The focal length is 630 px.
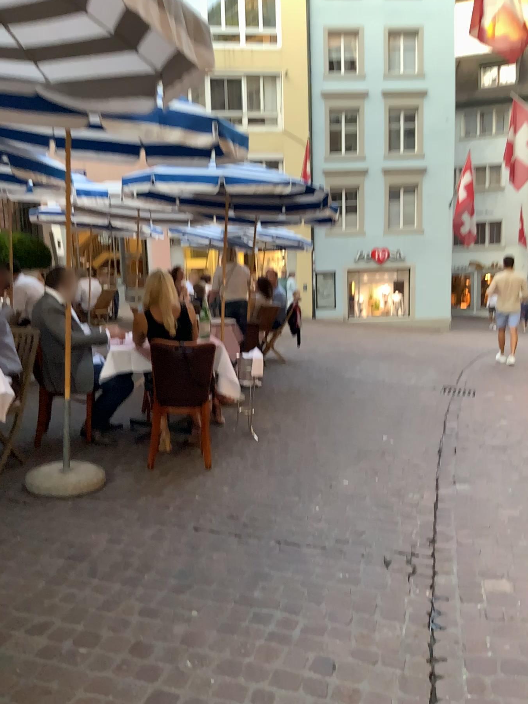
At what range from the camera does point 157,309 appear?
13.6 feet

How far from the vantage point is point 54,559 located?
277cm

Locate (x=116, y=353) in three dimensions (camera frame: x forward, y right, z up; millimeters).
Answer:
(4448, -1045, -10)

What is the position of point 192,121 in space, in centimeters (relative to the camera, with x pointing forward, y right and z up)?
(288, -33, 106)

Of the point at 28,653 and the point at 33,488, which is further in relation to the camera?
the point at 33,488

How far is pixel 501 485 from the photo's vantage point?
12.1ft

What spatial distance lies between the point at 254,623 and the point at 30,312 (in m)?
2.70

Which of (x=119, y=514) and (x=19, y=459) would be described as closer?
(x=119, y=514)

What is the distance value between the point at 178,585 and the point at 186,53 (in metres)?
1.99

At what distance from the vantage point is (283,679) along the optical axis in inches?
79.8

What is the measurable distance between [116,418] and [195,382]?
853 millimetres

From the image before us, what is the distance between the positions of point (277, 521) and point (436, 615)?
39.9 inches

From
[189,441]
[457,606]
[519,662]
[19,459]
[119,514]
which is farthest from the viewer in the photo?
[189,441]

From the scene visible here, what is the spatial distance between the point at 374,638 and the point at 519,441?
2.62 metres

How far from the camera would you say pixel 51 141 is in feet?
13.6

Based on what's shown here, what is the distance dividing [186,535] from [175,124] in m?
1.93

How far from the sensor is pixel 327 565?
2769mm

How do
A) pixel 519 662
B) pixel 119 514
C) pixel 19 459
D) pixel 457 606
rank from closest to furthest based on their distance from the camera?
pixel 519 662 → pixel 457 606 → pixel 119 514 → pixel 19 459

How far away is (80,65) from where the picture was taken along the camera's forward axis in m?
2.45

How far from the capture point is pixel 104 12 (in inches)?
84.4

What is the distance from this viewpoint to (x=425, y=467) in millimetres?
4018

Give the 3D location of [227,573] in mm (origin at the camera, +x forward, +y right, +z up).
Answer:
(2677, -153, -942)

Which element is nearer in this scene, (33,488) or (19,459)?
(33,488)
